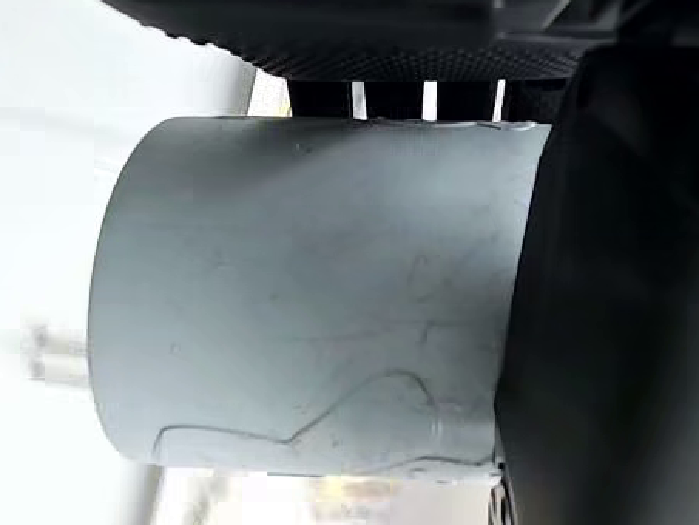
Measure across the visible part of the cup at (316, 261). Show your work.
Physical span ≈ 6.0 cm
Endpoints: (311, 475), (320, 123)
Apparent span = √((320 − 311)² + (475 − 123)²) = 352 px
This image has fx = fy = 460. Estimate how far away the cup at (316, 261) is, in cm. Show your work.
Depth = focal length × physical span ÷ apparent span = 460 × 6.0 ÷ 352 = 7.8 cm
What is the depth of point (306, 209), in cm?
7.6
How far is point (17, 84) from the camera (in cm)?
69.1
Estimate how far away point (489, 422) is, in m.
0.069
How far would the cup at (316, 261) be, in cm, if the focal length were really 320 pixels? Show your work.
Depth = focal length × physical span ÷ apparent span = 320 × 6.0 ÷ 352 = 5.5 cm
